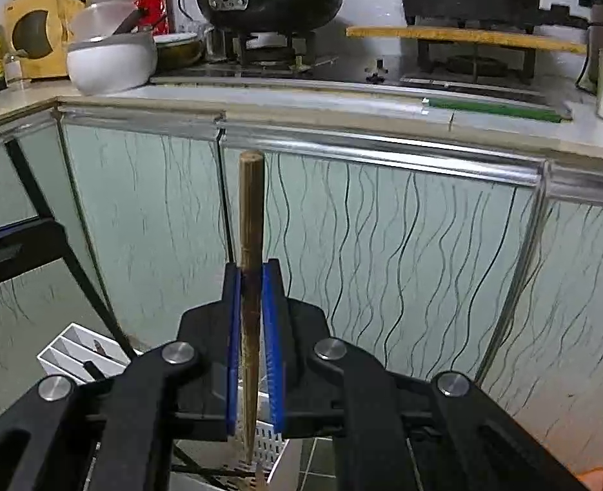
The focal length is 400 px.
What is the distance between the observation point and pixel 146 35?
63.6 cm

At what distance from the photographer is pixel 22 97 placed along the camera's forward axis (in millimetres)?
736

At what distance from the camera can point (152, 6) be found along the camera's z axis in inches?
37.11

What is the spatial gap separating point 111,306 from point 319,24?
2.963 feet

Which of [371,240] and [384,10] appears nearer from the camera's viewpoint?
[371,240]

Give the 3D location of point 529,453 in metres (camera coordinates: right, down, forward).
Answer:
(0.043, 0.040, 0.057)

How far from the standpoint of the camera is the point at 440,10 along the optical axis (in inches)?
21.00

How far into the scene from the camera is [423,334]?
57.6cm

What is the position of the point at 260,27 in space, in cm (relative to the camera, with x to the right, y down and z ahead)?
(-7.0, -41.8, 68.1)

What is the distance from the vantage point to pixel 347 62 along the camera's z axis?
77.4cm

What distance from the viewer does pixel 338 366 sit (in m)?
0.082

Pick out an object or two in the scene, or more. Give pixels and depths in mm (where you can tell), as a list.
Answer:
- white bowl (113, 62): 606 mm
- brown wooden chopstick (249, 214): 105 mm
- white divided tray (84, 353)

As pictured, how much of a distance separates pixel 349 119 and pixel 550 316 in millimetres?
377

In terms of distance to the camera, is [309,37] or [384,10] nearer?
[309,37]

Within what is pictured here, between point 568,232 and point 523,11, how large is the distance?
0.364 metres

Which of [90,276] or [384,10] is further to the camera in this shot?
[90,276]

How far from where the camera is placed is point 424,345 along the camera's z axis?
1.924 ft

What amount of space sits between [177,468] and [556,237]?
0.448 m
